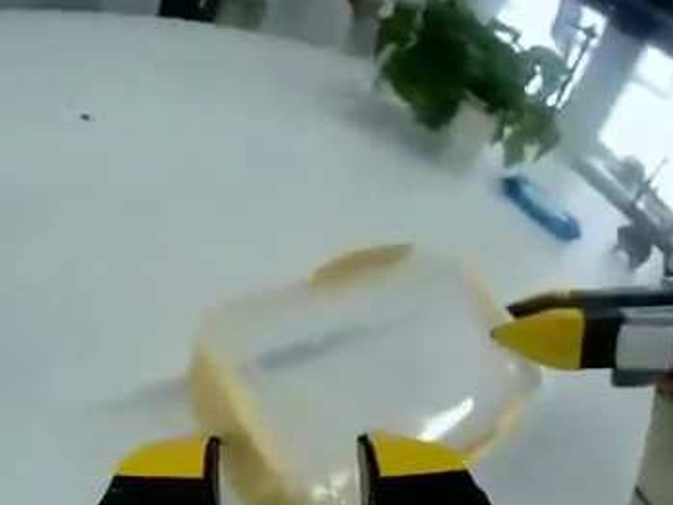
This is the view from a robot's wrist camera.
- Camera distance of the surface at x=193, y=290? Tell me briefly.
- The camera is 24.3 centimeters from the surface at x=193, y=290.
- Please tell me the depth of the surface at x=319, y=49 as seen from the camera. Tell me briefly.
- Estimated at 115.5 centimeters.
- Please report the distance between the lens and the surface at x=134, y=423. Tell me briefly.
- Estimated at 16.3 centimeters.
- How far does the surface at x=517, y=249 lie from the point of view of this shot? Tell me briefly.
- Somewhere near 52.9 centimeters.
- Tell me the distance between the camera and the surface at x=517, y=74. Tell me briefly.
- 58.5 centimeters or so.
